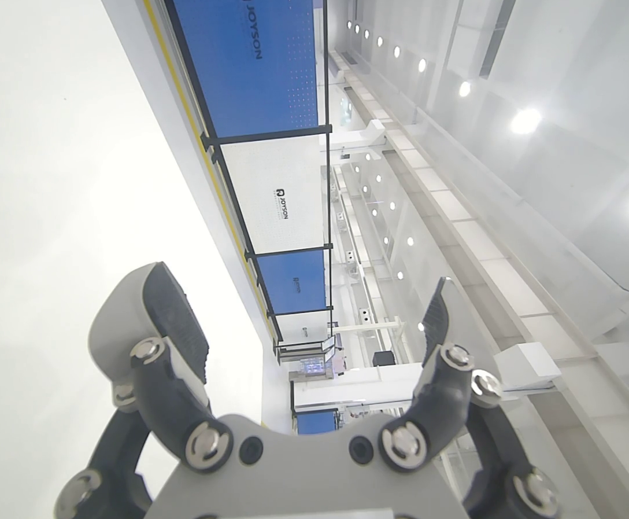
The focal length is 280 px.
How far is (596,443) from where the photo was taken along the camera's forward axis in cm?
269.5

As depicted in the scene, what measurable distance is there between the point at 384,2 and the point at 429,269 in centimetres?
616.2

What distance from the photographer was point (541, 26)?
317.5 cm

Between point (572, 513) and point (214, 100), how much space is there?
5.646 m

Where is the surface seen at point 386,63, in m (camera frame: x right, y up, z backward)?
(1.714, 4.669, -6.336)

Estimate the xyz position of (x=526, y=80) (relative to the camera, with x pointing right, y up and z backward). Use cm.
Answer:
(278.1, 234.8, -347.5)

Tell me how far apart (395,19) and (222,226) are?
655.1 cm

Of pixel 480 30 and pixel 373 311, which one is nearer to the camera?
pixel 480 30

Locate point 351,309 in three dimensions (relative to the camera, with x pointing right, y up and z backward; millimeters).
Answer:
(816, -1125, -5788)

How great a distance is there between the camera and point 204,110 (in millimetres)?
2006

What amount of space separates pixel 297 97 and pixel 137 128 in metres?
1.931

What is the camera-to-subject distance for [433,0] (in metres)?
4.670

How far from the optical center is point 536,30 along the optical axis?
325.8 cm

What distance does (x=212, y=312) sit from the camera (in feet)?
1.754

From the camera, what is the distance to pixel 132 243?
30.8 centimetres

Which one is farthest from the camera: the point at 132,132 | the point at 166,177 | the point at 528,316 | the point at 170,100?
the point at 528,316

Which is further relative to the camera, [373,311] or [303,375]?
[373,311]

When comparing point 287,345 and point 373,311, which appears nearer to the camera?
point 287,345

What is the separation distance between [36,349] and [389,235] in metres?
6.575

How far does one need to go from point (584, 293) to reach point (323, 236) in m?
3.345

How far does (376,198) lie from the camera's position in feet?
22.158

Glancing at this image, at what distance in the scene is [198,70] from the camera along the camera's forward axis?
5.993ft

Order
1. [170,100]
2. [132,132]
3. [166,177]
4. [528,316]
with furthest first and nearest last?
[528,316], [170,100], [166,177], [132,132]
